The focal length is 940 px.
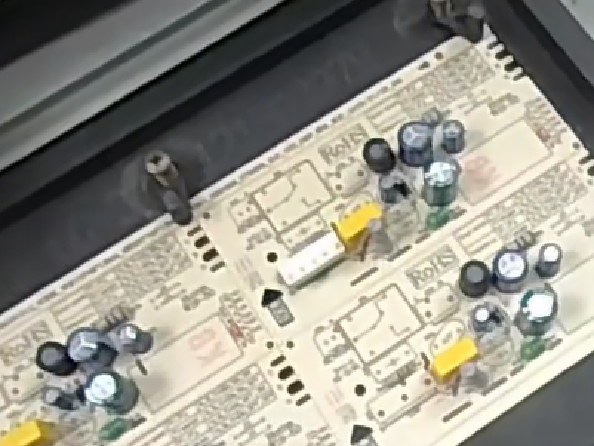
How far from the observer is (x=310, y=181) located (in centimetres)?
28.6

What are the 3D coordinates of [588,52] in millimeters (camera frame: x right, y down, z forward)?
(88, -52, 277)

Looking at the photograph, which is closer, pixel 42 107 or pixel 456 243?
pixel 456 243

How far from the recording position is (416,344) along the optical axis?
0.26 meters

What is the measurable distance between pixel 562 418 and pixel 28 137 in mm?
178

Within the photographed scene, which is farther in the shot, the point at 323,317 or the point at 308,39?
the point at 308,39

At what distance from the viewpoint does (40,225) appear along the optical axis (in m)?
0.29

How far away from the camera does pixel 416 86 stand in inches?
11.51

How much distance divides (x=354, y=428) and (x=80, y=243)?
99 mm

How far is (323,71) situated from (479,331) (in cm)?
9.6

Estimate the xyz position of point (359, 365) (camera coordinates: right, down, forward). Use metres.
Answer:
(0.018, 0.040, 0.264)

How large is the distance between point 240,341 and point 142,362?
0.092 feet

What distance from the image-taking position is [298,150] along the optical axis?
11.43 inches

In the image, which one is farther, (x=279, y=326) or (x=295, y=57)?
(x=295, y=57)

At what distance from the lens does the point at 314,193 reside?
285 millimetres

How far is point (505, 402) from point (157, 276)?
10.8 centimetres

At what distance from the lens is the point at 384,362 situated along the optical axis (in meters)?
0.26

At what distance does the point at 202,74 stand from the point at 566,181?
0.12 metres

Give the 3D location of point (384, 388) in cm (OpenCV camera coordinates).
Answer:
(2.5, 4.7, 26.1)

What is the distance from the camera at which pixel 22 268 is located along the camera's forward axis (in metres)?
0.29

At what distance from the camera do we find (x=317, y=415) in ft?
0.86
